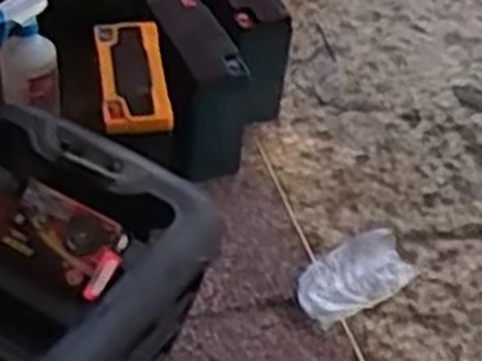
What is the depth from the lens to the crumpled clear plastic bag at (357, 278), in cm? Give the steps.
Opposite edges: (301, 309), (397, 248)
Real span parallel to the image plane: about 13.0 cm
Span in the image = sqrt((397 - 301)^2 + (309 - 248)^2) = 114 px
Focal length: about 990 px
Distance from the camera = focal length * real span / span in the image = 990 * 13.0 / 114 = 112.9 cm
